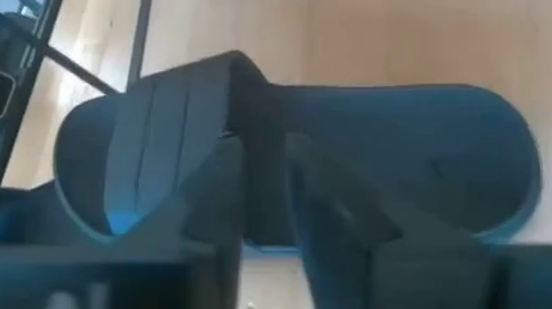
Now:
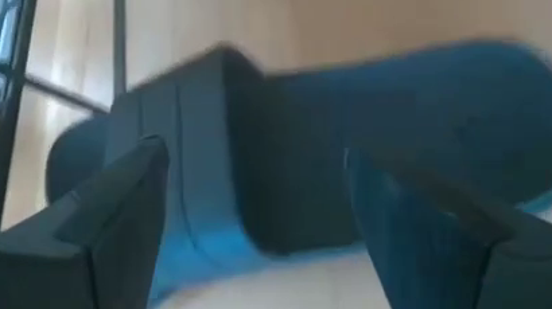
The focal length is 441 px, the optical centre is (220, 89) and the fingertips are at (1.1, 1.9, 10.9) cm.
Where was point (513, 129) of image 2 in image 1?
[477, 167]
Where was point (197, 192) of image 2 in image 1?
[189, 176]
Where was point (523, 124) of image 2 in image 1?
[486, 164]
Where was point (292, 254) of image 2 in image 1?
[265, 246]
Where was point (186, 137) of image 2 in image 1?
[188, 127]
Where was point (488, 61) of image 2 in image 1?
[467, 106]
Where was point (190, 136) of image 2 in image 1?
[191, 126]
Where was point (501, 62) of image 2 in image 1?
[480, 108]
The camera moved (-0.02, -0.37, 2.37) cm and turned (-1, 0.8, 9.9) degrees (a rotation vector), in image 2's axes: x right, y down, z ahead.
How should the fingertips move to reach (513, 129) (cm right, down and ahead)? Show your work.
In image 1: (477, 167)
Lens distortion: small
Without the rotation = (477, 167) rotated by (1, -0.8, -9.9) degrees = (477, 114)
Disparity in x = 477 - 513 = -36 px
Pixels from centre = 477 - 220 = 257 px
Depth = (focal length * move right - pixels from centre * move ahead) / disparity = (441 * (-0.02) - 257 * 2.37) / (-36) = (-8.82 - 609.09) / (-36) = -617.91 / (-36) = 17.2 cm
Right of the camera ≈ 11.6 cm
Down from the camera ≈ 1.6 cm
From the fingertips = (right, down, depth) - fingertips = (11.6, 1.6, 17.2) - (1.1, 1.9, 10.9) = (10.5, -0.3, 6.3) cm
Would closing now pinch that exact spot? no
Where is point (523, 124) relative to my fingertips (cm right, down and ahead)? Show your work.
In image 1: (486, 164)
Lens distortion: small
Without the rotation = (486, 164) rotated by (1, -0.8, -9.9) degrees = (485, 110)
Disparity in x = 485 - 523 = -38 px
Pixels from centre = 485 - 220 = 265 px
Depth = (focal length * move right - pixels from centre * move ahead) / disparity = (441 * (-0.02) - 265 * 2.37) / (-38) = (-8.82 - 628.05) / (-38) = -636.87 / (-38) = 16.8 cm
Right of the camera ≈ 11.7 cm
Down from the camera ≈ 1.3 cm
From the fingertips = (right, down, depth) - fingertips = (11.7, 1.3, 16.8) - (1.1, 1.9, 10.9) = (10.6, -0.6, 5.9) cm
Would closing now pinch that exact spot? no
